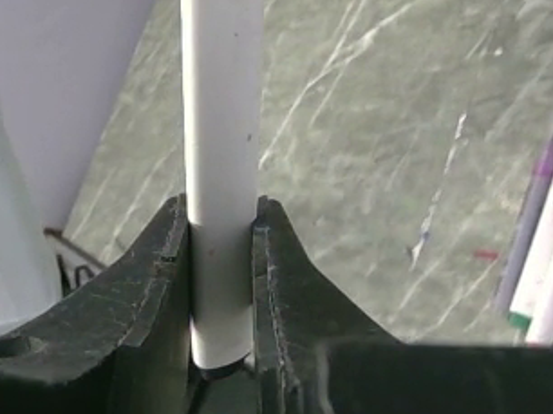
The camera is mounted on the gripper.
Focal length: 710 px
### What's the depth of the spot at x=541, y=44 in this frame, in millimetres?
Roughly 427 millimetres.

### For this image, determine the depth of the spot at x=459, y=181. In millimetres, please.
Roughly 444 millimetres.

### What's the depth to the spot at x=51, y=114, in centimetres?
Roughly 83.4 centimetres.

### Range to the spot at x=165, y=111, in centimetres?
Roughly 74.1 centimetres.

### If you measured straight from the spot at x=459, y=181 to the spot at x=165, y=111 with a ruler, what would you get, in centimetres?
Roughly 38.6 centimetres.

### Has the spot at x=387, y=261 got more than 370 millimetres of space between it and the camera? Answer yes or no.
Yes.

